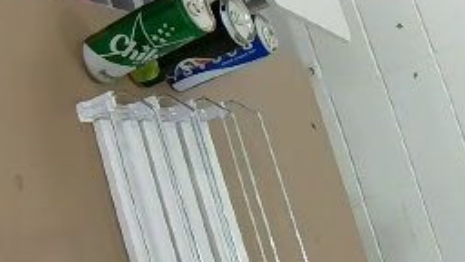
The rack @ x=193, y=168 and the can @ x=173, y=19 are 210 millimetres apart.
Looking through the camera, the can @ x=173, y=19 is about 583 millimetres away.
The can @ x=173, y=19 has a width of 47 millimetres.
